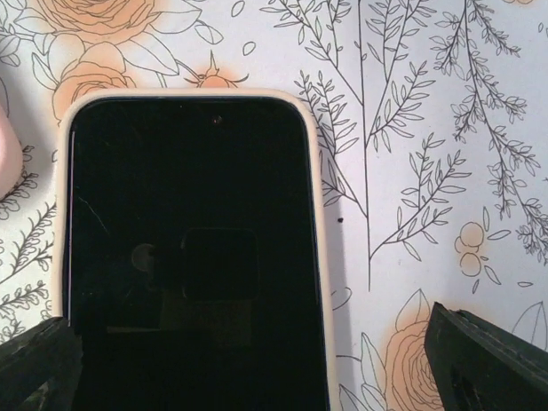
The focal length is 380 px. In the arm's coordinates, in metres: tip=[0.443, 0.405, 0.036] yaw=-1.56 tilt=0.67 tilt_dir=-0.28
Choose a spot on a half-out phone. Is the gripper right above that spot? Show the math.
Half-out phone: pixel (194, 297)
Spot straight below the gripper: (250, 328)
Gap right in the picture ≈ -0.016 m
Gap up in the picture ≈ 0.009 m
Picture right, in the arm's axes = (cos(yaw), sin(yaw)) = (cos(-1.56), sin(-1.56)) = (0.011, -1.000)
Picture up, in the arm's axes = (-sin(yaw), cos(yaw)) = (1.000, 0.011)
Move = gap right × picture right + gap up × picture up = -0.016 × (0.011, -1.000) + 0.009 × (1.000, 0.011) = (0.009, 0.016) m
Target = tip + move = (0.443, 0.405) + (0.009, 0.016) = (0.452, 0.421) m
Distance to move = √(0.009² + 0.016²) = 0.018 m
Lined up (within 0.02 m)? 0.018 < 0.02, so yes
